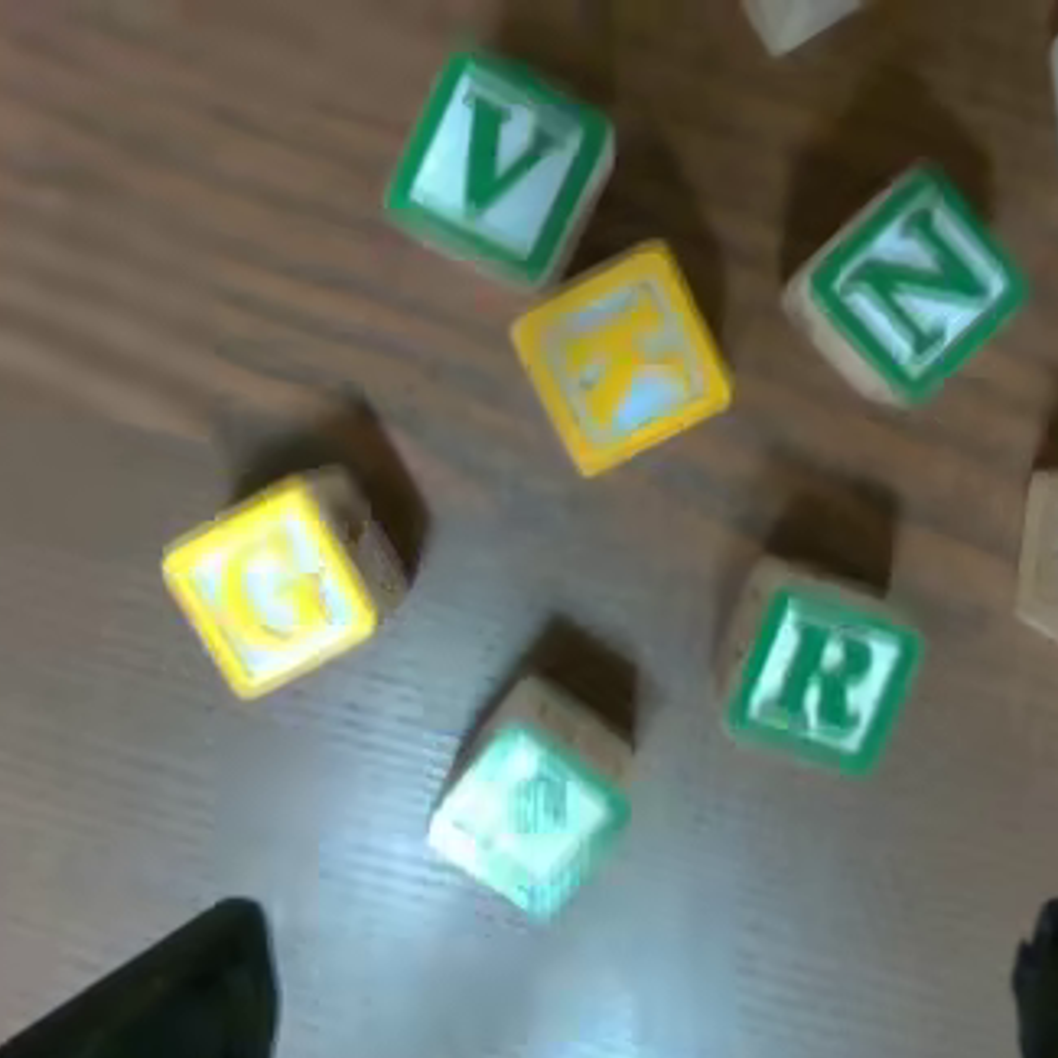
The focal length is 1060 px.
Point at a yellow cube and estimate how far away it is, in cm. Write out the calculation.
Pixel: (613, 343)
Endpoints: (583, 282), (664, 442)
Apparent span = sqrt((664 - 583)^2 + (442 - 282)^2) = 179 px
Physical span: about 3.1 cm
Distance from the camera = focal length * physical span / apparent span = 1060 * 3.1 / 179 = 18.4 cm
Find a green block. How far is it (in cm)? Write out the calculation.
Pixel: (512, 148)
Endpoints: (415, 127), (592, 210)
Apparent span = sqrt((592 - 415)^2 + (210 - 127)^2) = 195 px
Physical span: about 3.3 cm
Distance from the camera = focal length * physical span / apparent span = 1060 * 3.3 / 195 = 17.9 cm
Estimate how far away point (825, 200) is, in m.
0.21
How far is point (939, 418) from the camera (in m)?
0.22
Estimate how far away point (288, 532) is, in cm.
19.0
